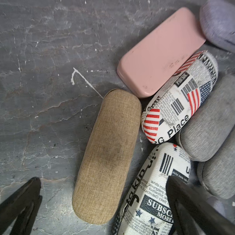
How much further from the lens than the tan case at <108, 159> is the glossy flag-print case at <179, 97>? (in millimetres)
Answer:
31
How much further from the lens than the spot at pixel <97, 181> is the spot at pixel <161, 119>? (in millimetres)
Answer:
28
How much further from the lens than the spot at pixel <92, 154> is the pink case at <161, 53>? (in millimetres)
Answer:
44
